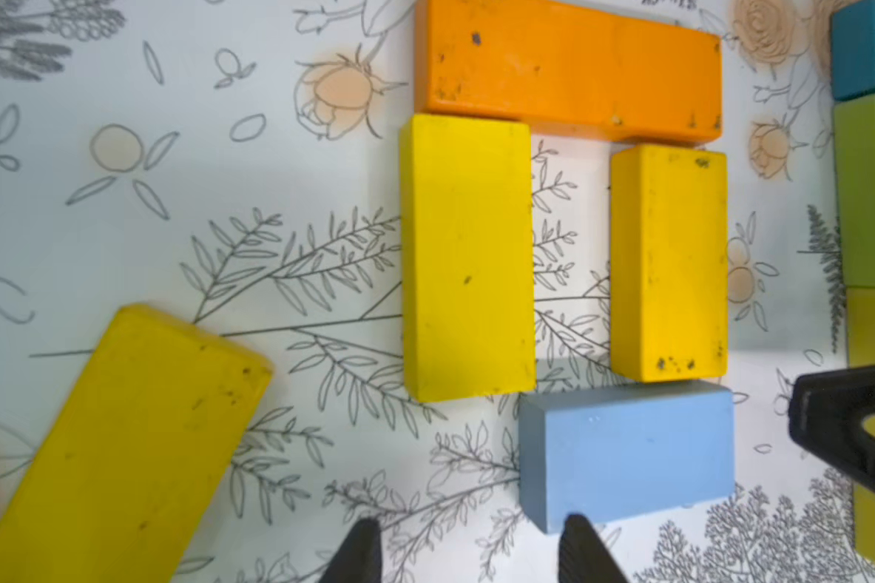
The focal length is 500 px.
how far away is the short yellow block located at (467, 221) from the blue block located at (626, 453)
Give it in m. A rough figure will do. Leave out the unit.
0.07
Judging by the image, how wide do you think the short yellow block located at (467, 221) is, in m? A rough figure will do. Leave out the unit.
0.03
